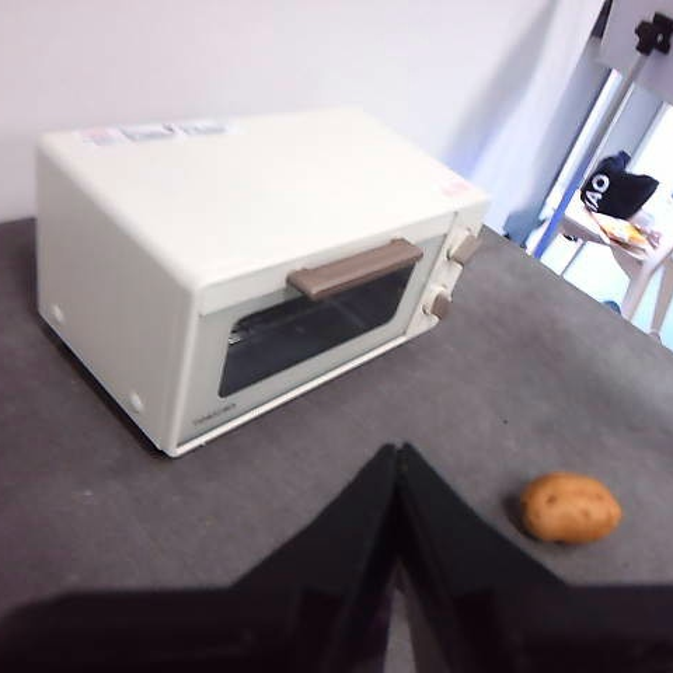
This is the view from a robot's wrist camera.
width across the brownish-orange potato: 6.0 centimetres
the brownish-orange potato z-depth: 56.7 centimetres
